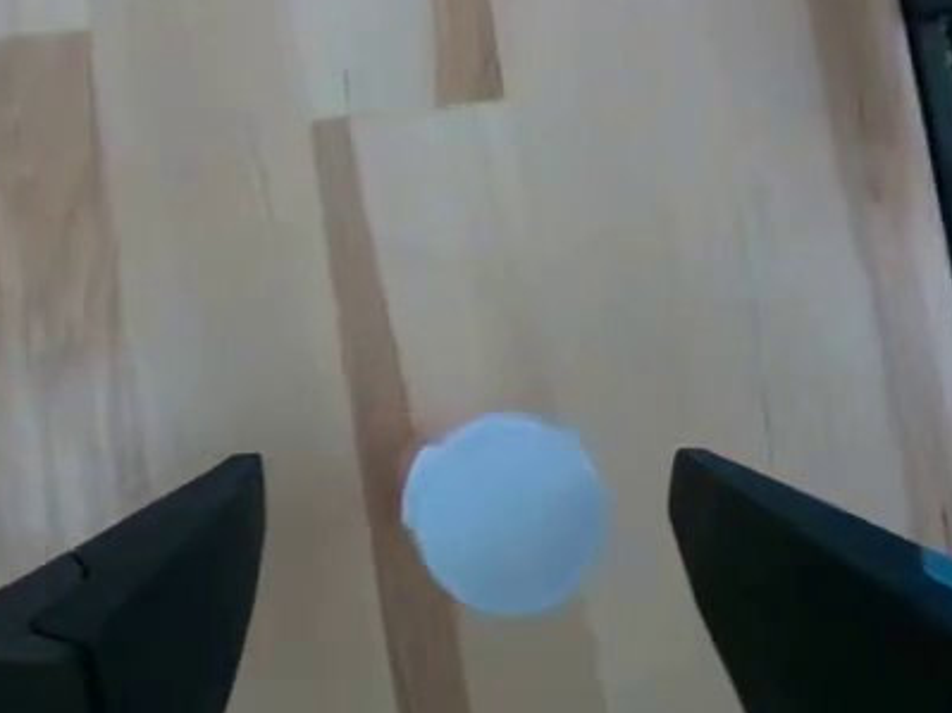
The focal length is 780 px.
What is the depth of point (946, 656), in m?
0.059
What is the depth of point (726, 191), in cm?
17.3
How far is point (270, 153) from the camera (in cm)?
16.5
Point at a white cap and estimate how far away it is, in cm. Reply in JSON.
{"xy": [502, 513], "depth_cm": 10.4}
